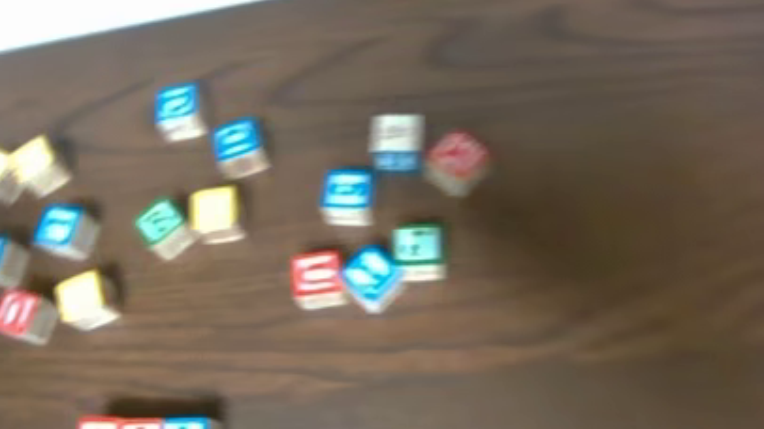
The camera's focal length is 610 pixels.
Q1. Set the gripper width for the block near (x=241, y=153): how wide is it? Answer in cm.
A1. 3.6

